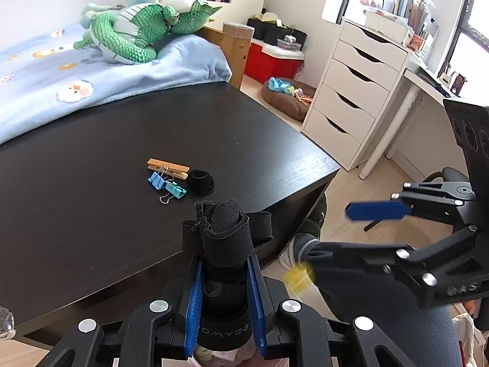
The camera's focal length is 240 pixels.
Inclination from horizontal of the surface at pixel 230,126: 0°
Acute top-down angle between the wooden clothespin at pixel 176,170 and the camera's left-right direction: 9°
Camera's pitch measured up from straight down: 47°
